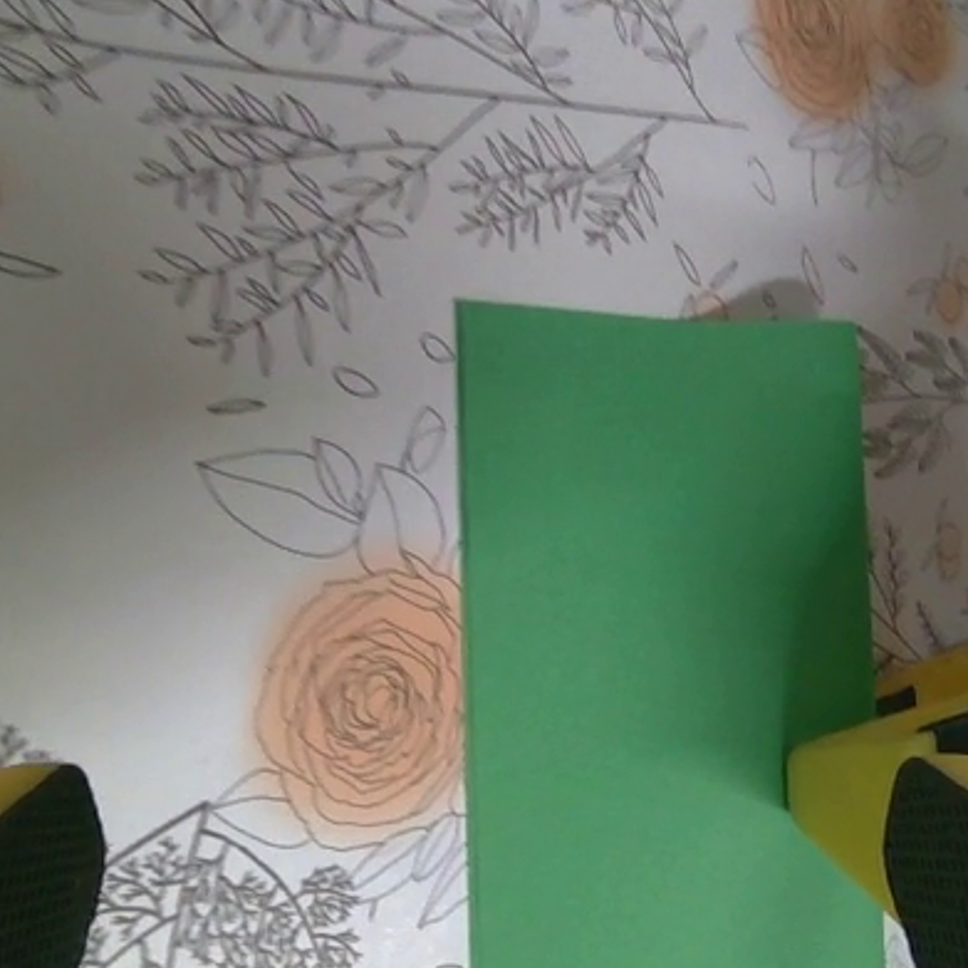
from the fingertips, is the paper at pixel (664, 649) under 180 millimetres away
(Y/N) Y
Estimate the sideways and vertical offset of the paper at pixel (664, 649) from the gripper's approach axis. right: 33 millimetres, then down: 38 millimetres
